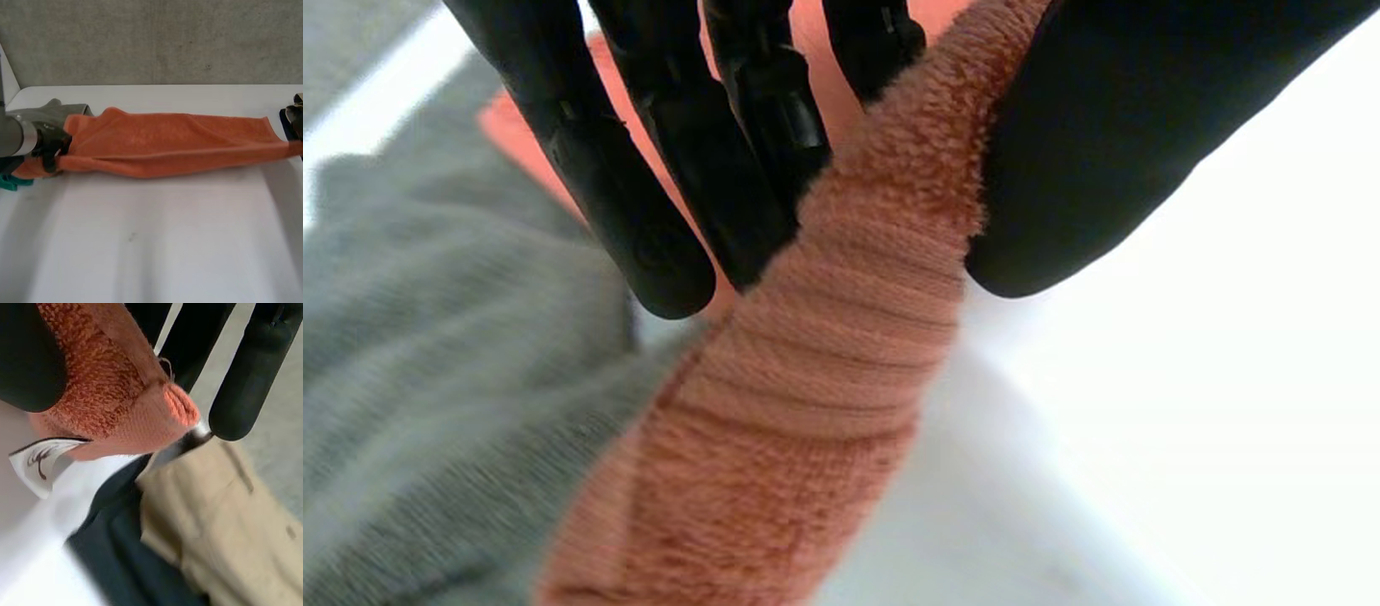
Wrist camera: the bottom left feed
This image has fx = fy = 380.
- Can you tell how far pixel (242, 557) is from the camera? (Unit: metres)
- about 0.272 metres
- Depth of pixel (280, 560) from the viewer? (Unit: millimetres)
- about 288 millimetres
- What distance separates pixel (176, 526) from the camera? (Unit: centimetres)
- about 28.5 centimetres
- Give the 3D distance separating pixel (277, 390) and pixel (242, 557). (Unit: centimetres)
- about 45.2 centimetres
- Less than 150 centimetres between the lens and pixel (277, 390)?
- yes
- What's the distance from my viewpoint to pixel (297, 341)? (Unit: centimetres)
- about 61.2 centimetres
